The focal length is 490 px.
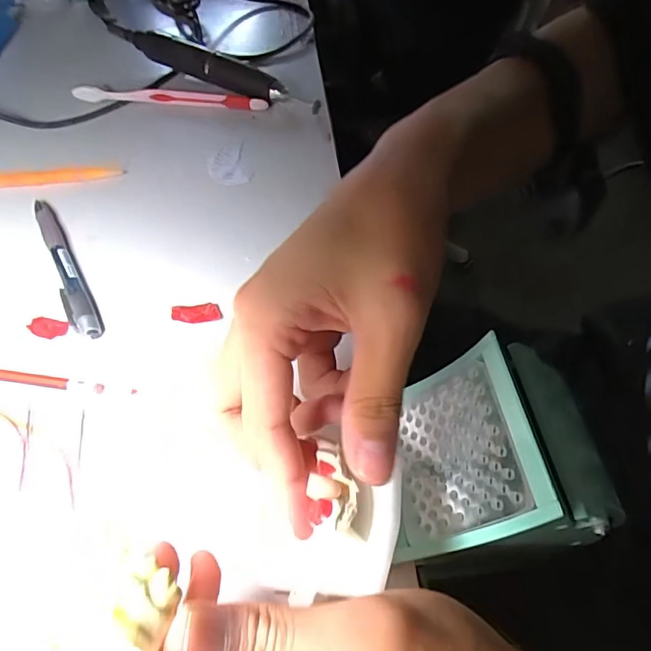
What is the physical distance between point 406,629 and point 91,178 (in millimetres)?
368

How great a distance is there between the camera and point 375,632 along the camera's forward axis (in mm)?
135

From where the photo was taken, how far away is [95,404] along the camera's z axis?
265 mm

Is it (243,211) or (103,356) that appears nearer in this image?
(103,356)

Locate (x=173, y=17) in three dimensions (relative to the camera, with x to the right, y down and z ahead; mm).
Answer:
(-163, -330, 522)

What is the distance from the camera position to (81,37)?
599 mm

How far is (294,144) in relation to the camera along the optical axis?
390 millimetres

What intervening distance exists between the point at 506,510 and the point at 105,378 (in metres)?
0.215

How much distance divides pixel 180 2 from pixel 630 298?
22.16 inches

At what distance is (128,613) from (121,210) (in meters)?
0.315

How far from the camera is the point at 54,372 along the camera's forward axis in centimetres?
27.5

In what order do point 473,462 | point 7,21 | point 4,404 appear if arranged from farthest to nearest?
point 7,21 > point 4,404 > point 473,462

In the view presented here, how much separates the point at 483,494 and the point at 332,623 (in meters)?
0.083

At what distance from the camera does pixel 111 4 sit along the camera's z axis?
586 mm

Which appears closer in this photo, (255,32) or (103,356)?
(103,356)

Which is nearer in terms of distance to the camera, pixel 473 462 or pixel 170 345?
pixel 473 462

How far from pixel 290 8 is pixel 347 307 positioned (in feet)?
1.614

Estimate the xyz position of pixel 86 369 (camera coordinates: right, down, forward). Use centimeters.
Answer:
(-13.4, 2.5, 27.4)

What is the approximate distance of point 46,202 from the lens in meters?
0.359

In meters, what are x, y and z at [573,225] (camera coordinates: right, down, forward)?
(0.138, -0.056, 0.271)

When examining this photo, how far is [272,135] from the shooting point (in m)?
0.392

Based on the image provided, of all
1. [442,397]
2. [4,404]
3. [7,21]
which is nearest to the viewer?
[442,397]

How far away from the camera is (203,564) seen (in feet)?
0.600
